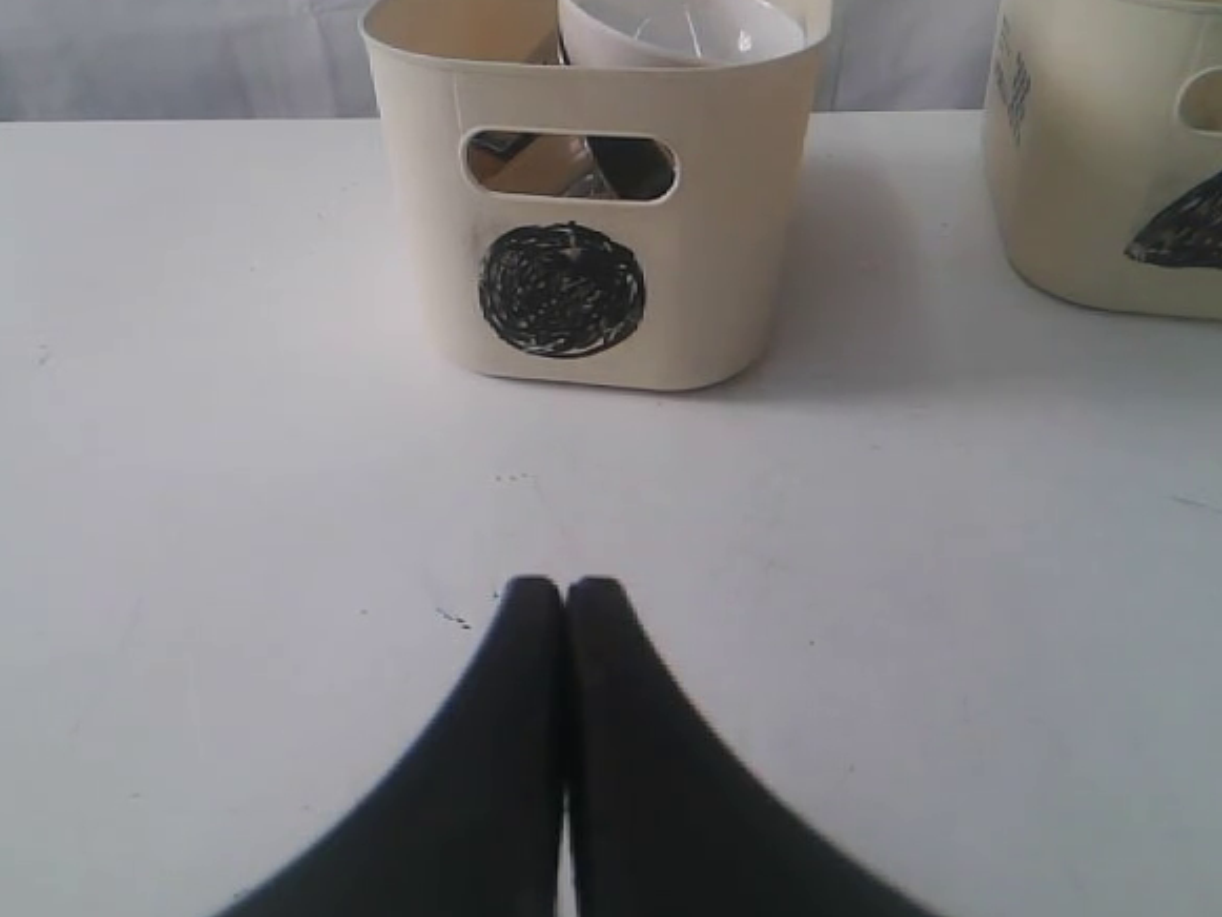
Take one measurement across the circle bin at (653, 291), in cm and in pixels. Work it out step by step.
True span ≈ 15.3 cm
Edge pixels: (390, 153), (800, 153)
Apparent span = 800 − 390 = 410 px
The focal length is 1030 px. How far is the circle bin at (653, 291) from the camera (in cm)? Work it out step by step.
Depth = focal length × true span / apparent span = 1030 × 15.3 / 410 = 38.4 cm
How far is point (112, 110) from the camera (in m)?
0.770
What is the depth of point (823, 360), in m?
0.459
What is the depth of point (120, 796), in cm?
28.5
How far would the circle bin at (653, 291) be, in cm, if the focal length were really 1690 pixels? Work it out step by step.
Depth = focal length × true span / apparent span = 1690 × 15.3 / 410 = 63.1 cm
